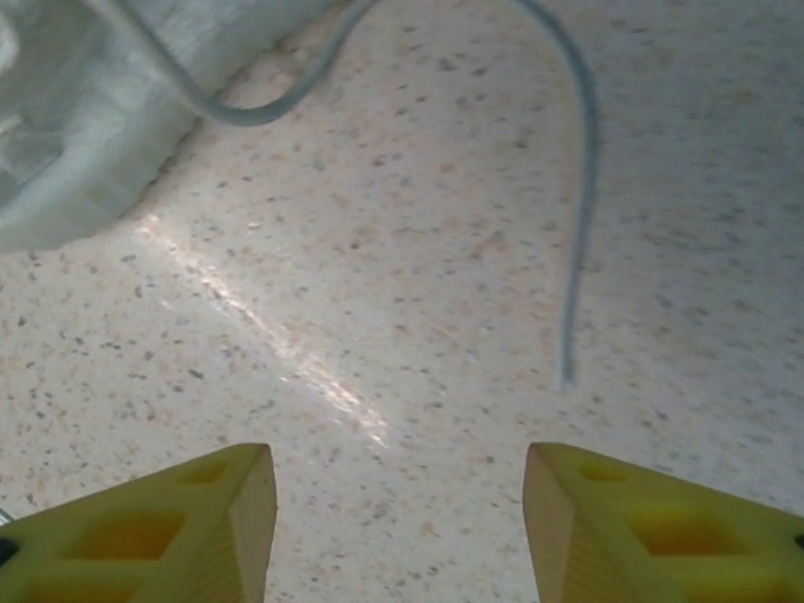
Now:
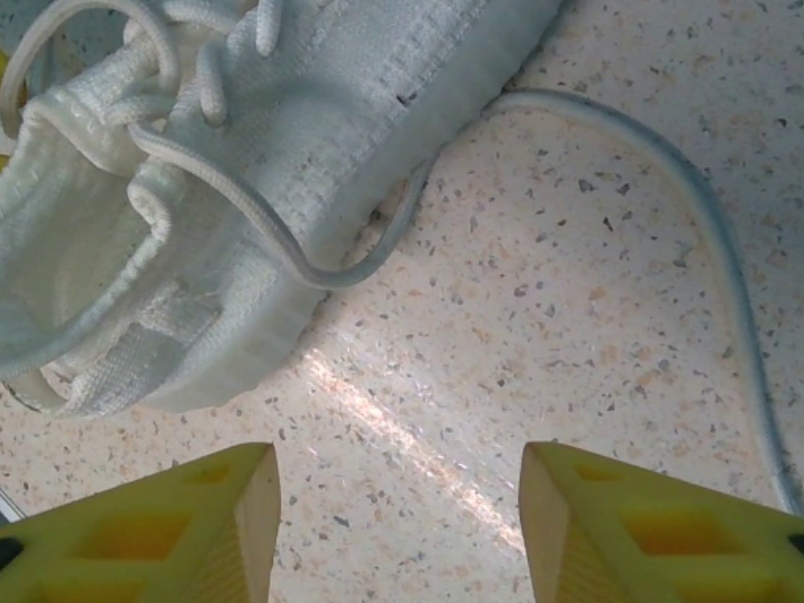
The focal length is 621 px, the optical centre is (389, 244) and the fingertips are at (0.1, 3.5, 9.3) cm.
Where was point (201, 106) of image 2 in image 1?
out of view
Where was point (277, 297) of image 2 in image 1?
[125, 145]
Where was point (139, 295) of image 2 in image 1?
out of view
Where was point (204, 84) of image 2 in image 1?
out of view
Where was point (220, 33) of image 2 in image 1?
out of view
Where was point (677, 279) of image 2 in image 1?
[517, 158]
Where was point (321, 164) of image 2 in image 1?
[184, 17]
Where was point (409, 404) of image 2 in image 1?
[268, 264]
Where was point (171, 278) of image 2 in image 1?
[13, 110]
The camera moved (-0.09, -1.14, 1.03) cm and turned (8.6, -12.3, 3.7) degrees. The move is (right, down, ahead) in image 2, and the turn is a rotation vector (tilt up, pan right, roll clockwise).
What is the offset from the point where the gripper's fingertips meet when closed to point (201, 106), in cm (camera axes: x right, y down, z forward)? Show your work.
Same point in image 1: out of view, so can't triangulate
Depth by eye ≈ 13.2 cm
Right of the camera = (x - centre x) · depth / focal length = (201 - 389) · 13.2 / 621 = -4.0 cm
Down from the camera = (y - centre y) · depth / focal length = (106 - 244) · 13.2 / 621 = -2.9 cm
Offset = (right, down, depth) - fingertips = (-4.0, -2.9, 13.2) - (0.1, 3.5, 9.3) = (-4.1, -6.4, 3.9) cm
Between the fingers? no
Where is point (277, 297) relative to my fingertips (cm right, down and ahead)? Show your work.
Same point in image 1: (125, 145)
Lens distortion: small
With the camera's turn undone = (125, 145) rotated by (-8.6, 12.3, -3.7) degrees = (271, 254)
Disparity in y = 254 - 297 = -43 px
Pixels from centre = 254 - 244 = 10 px
Depth = (focal length · move down - pixels from centre · move ahead) / disparity = (621 · (-1.14) - 10 · 1.03) / (-43) = (-707.94 - 10.3) / (-43) = -718.24 / (-43) = 16.7 cm
Right of the camera = (x - centre x) · depth / focal length = (277 - 389) · 16.7 / 621 = -3.0 cm
Down from the camera = (y - centre y) · depth / focal length = (297 - 244) · 16.7 / 621 = 1.4 cm
Offset = (right, down, depth) - fingertips = (-3.0, 1.4, 16.7) - (0.1, 3.5, 9.3) = (-3.1, -2.1, 7.4) cm
Between the fingers? no
